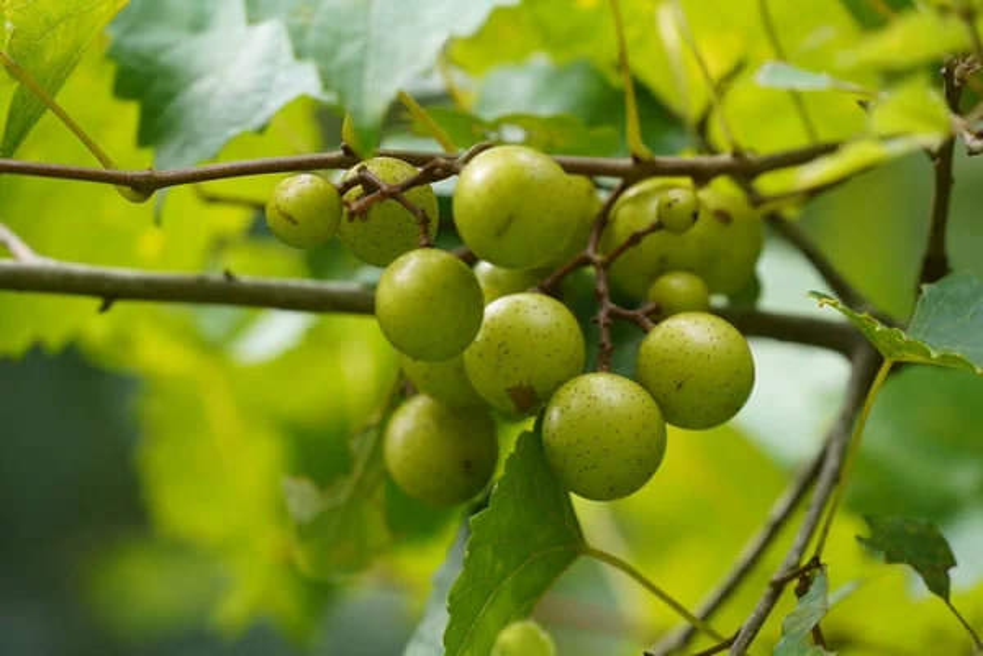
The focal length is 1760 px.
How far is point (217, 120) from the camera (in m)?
0.35
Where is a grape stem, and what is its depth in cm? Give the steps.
Location: (652, 589)
Edges: (584, 545), (723, 640)
Size in pixels = sqrt((723 - 584)^2 + (640 - 545)^2) = 168 px
Real size ≈ 3.2 cm
Depth = focal length * real size / size in pixels = 1760 * 3.2 / 168 = 33.5 cm
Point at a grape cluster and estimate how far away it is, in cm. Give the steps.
Location: (533, 328)
Edges: (272, 230), (749, 363)
Size in pixels = sqrt((749 - 272)^2 + (363 - 230)^2) = 495 px
Real size ≈ 8.8 cm
Depth = focal length * real size / size in pixels = 1760 * 8.8 / 495 = 31.3 cm
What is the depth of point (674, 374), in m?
0.32
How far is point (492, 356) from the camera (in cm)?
31.4
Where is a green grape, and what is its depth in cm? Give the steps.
Location: (603, 437)
Edges: (579, 376), (626, 496)
Size in pixels = sqrt((626 - 579)^2 + (496 - 376)^2) = 129 px
Real size ≈ 2.2 cm
Depth = focal length * real size / size in pixels = 1760 * 2.2 / 129 = 30.0 cm
